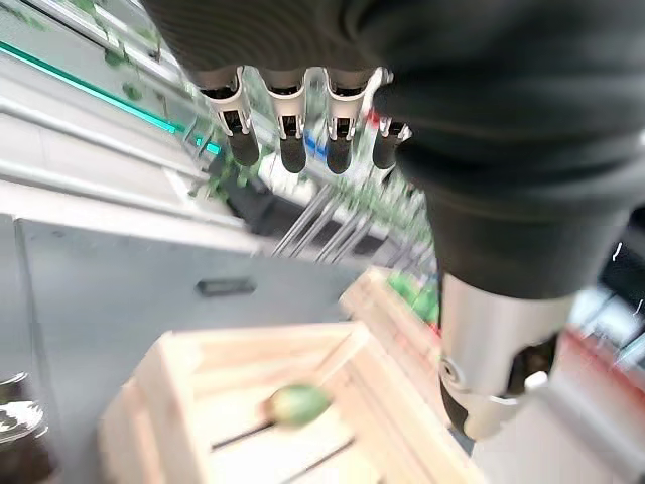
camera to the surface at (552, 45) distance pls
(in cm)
4.7
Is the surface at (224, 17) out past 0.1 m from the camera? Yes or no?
no
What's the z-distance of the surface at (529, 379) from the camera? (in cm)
9.3
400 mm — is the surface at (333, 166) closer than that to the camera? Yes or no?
yes
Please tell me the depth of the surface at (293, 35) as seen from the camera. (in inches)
2.7
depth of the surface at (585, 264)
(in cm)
7.1
